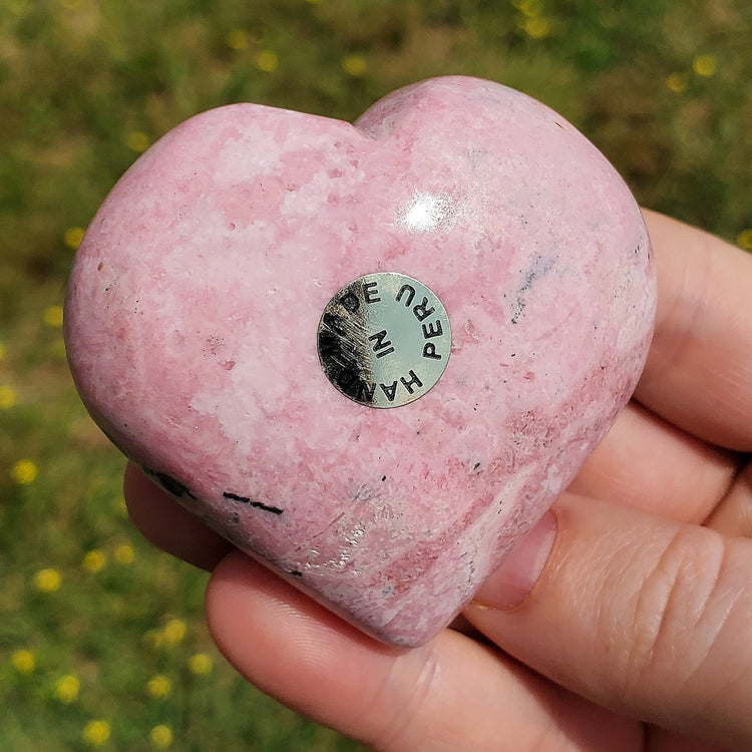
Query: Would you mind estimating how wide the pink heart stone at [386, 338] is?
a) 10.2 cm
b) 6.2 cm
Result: b
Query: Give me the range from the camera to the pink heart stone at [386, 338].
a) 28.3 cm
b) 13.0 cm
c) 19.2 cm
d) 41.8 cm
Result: b
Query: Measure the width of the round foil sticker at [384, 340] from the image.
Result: 1.4 cm.
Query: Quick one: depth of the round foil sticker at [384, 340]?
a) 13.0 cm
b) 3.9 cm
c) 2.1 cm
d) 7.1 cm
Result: a
